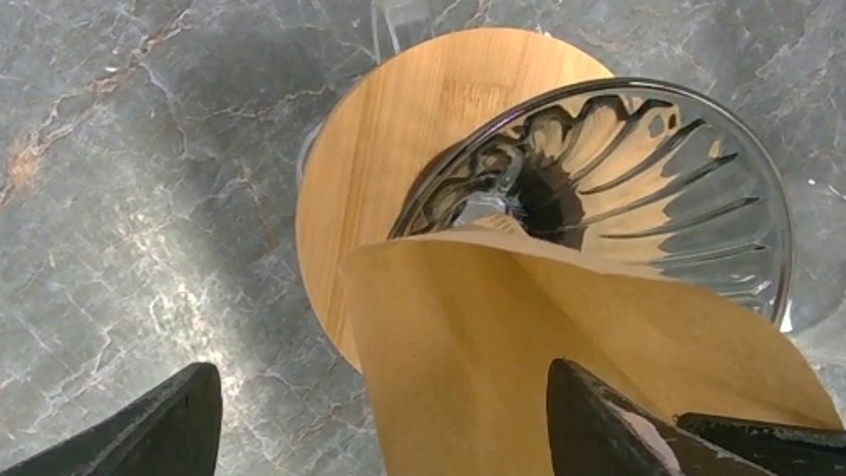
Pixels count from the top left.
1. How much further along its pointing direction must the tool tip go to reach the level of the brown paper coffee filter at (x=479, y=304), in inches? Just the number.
0.8
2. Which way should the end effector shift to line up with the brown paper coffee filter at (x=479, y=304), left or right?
right
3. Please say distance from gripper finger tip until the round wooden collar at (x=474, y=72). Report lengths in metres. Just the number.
0.106
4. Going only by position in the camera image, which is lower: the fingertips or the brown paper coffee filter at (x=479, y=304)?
the fingertips
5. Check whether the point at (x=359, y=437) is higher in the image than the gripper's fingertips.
no
